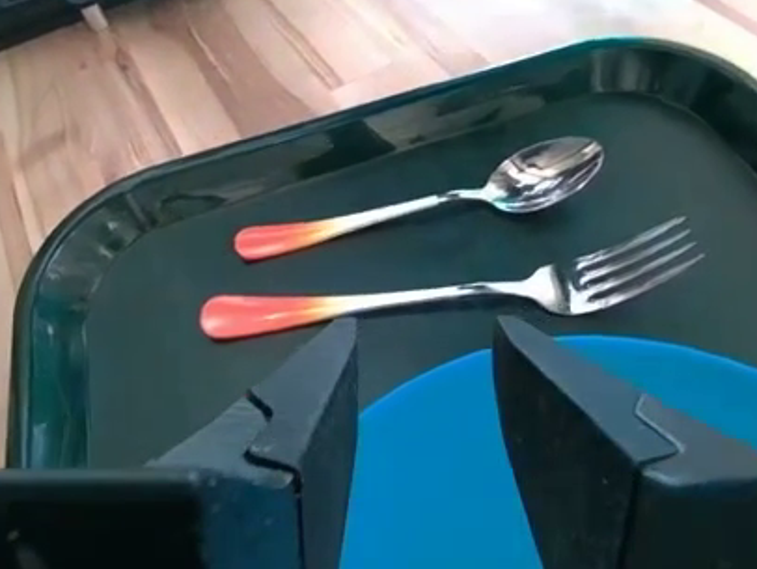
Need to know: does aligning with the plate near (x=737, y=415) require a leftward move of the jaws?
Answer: no
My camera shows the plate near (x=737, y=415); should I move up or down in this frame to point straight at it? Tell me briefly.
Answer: Down, in the image.
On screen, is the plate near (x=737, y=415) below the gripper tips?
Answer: Yes.
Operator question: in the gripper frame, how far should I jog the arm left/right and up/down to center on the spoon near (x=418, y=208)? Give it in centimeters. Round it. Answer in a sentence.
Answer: You'd move 1cm right and 3cm down.
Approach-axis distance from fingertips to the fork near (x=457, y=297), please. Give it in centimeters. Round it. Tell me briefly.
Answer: Something like 14cm.
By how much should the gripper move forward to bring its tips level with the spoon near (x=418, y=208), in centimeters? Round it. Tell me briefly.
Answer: Roughly 18cm.
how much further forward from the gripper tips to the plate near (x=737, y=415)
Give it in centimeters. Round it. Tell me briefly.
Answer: About 8cm.
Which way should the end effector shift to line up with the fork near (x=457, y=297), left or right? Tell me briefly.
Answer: From what I can see, right.
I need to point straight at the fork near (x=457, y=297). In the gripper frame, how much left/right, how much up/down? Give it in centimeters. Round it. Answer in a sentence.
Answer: The gripper should go 3cm right and 6cm down.
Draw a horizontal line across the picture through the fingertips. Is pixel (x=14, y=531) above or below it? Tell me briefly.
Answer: Pixel (x=14, y=531) appears below the fingertips in the picture.
